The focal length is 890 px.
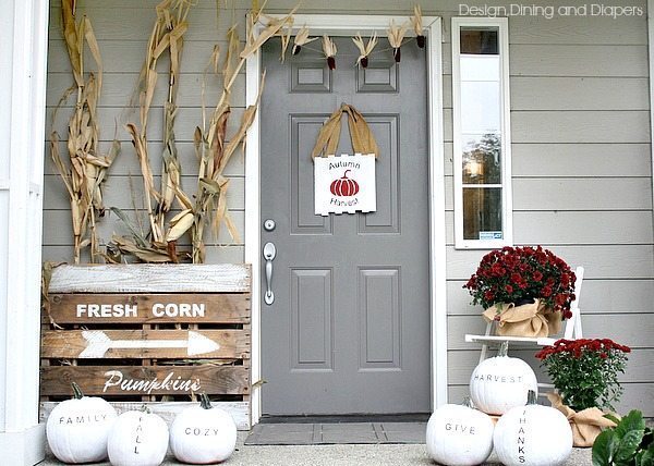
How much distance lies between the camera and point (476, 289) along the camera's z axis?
13.3 feet

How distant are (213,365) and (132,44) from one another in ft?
5.42

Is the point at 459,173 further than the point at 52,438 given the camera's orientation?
Yes

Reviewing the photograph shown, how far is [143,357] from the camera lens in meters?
4.03

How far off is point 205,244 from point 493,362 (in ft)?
4.96

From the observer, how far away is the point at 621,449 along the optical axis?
8.27 ft

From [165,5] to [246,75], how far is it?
513mm

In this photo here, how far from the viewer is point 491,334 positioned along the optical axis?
427 centimetres

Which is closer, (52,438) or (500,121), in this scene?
(52,438)

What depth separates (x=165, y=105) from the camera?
4320mm

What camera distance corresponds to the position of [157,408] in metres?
4.00

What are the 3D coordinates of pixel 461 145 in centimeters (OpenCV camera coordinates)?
(67, -43, 439)

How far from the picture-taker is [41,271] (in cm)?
401

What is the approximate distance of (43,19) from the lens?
368 centimetres

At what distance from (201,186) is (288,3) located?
3.42ft

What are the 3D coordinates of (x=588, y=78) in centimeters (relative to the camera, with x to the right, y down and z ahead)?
(131, -78, 446)

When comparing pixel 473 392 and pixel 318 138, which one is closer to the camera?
pixel 473 392

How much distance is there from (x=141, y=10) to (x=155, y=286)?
1.41 m

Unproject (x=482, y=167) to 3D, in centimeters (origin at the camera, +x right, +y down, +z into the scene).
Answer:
(77, -33, 441)

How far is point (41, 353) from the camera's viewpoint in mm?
4016

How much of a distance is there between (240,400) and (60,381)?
32.1 inches
